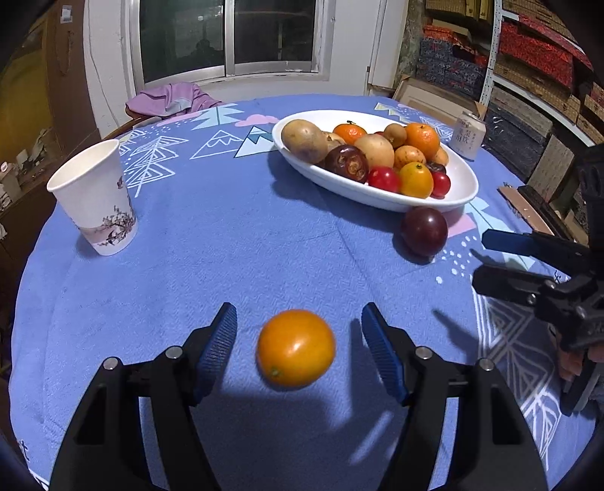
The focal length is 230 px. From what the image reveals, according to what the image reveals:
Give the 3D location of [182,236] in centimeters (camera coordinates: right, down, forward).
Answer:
(-9.6, -1.1, 17.5)

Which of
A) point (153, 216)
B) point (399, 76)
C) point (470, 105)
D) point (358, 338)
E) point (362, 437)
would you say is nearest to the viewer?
point (362, 437)

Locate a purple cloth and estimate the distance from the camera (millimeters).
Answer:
(170, 98), 714 millimeters

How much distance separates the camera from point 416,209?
6.32 inches

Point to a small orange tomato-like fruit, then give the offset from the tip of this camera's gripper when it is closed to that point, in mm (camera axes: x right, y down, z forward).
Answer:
(295, 348), offset (-1, 6, -41)

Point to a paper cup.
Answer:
[94,196]

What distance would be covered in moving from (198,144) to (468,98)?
4.923 ft

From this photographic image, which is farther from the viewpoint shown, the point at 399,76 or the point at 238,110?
the point at 399,76

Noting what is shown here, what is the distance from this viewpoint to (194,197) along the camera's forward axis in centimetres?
21.0

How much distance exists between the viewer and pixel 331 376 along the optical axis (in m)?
0.112

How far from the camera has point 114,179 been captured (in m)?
0.130

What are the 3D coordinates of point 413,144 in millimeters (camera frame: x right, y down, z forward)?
(127, -115, 216)

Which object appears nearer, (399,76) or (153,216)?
(153,216)

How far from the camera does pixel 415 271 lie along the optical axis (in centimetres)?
16.3

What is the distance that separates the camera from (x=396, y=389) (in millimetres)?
67

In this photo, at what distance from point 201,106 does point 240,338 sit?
0.969 meters

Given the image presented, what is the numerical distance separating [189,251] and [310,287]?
0.095 meters

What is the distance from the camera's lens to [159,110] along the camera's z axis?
0.724m

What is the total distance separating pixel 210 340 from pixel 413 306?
0.423 feet

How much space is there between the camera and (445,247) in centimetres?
18.3
